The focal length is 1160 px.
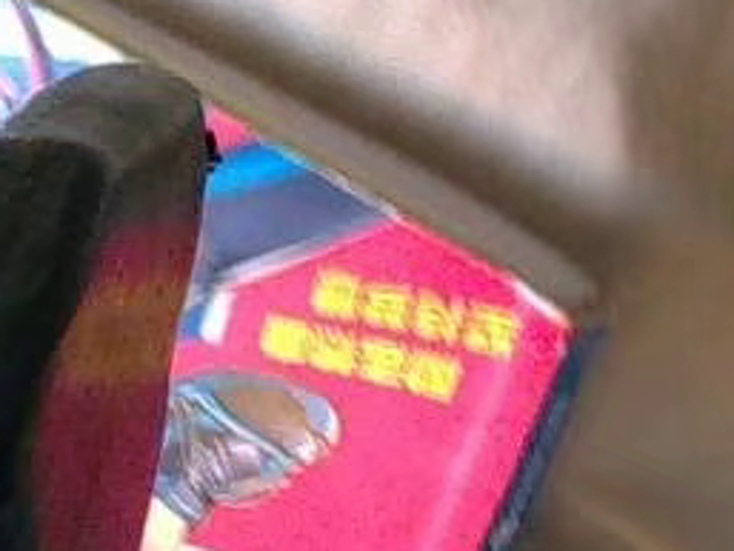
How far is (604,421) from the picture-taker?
149 millimetres

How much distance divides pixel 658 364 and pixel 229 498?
2.50 inches

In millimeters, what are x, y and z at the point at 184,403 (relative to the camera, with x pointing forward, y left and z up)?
(166, 26, -18)

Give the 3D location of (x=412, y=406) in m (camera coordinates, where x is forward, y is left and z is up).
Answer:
(0.146, -0.006, -0.017)

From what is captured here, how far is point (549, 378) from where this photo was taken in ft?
0.45

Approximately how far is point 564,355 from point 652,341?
1.5 cm

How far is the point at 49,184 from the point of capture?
0.07 metres

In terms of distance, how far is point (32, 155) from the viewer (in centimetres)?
7.3

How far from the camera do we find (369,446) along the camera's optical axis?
151 mm

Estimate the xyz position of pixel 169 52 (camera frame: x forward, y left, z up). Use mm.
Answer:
(156, 27, 30)

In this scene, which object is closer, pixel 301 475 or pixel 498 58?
pixel 498 58

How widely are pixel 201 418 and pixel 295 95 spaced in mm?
48

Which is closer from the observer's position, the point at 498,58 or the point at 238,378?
the point at 498,58

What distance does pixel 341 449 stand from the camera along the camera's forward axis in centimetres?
15.3

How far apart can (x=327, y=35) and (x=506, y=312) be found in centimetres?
4.2

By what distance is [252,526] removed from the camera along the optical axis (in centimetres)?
16.4

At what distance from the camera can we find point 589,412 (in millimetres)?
149

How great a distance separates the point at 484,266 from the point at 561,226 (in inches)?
0.52

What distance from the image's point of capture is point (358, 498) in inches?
6.04

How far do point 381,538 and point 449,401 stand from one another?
0.076 ft
